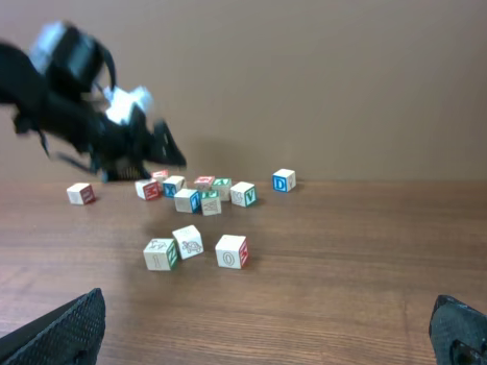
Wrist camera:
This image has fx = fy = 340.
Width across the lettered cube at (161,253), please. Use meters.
roughly 0.040 m
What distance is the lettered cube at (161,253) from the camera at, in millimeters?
Its depth is about 411 mm.
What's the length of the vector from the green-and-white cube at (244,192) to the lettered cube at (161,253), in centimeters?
Straight line: 18.1 cm.
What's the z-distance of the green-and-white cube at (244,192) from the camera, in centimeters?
I'd say 54.9 cm.
